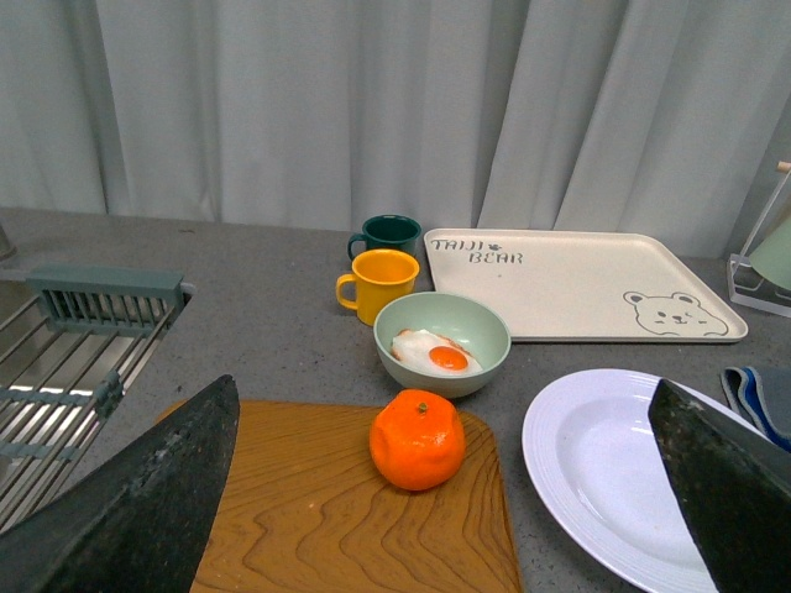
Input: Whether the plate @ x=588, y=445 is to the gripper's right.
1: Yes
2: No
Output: 1: Yes
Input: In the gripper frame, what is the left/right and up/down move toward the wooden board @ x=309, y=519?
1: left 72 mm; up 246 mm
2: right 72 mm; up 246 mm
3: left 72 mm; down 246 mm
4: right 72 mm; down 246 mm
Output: 3: left 72 mm; down 246 mm
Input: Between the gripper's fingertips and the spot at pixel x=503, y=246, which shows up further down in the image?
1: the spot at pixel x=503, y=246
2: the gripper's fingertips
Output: 2: the gripper's fingertips
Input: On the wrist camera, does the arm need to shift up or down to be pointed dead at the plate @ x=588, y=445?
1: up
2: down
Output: 2: down
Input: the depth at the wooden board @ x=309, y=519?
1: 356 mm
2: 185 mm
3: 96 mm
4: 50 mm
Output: 1: 356 mm
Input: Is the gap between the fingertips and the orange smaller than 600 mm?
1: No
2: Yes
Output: 2: Yes
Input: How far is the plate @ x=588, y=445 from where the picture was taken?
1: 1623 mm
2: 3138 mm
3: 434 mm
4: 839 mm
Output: 3: 434 mm
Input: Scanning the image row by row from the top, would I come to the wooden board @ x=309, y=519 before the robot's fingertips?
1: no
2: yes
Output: 1: no
